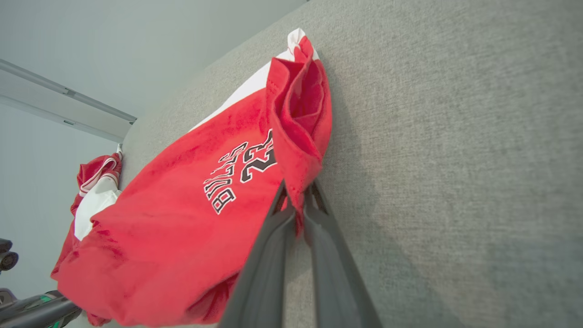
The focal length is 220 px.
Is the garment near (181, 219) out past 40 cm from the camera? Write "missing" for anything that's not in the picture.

No

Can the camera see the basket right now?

No

